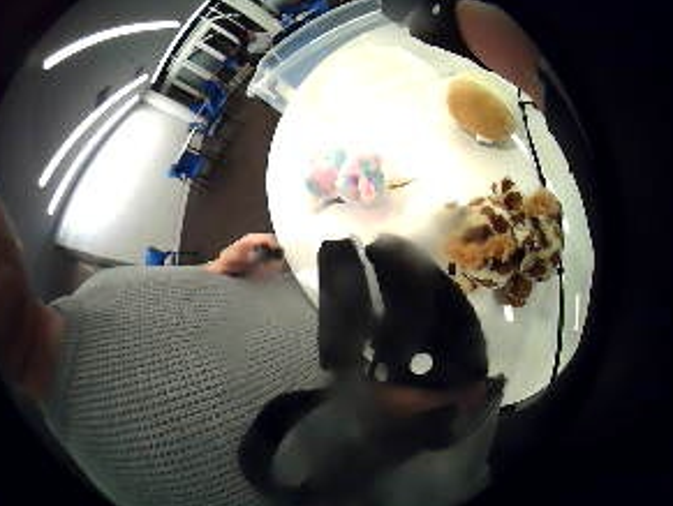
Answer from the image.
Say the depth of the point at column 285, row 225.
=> About 35.4 centimeters
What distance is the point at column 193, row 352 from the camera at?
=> About 10.9 centimeters
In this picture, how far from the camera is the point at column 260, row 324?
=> About 18.4 centimeters
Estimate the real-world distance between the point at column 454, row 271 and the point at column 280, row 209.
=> About 33.2 centimeters
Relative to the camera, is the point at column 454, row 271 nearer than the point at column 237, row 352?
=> No
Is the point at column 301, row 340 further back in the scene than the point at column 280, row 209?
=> No
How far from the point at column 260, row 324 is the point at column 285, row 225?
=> About 22.2 centimeters
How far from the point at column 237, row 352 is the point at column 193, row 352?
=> About 4.1 centimeters
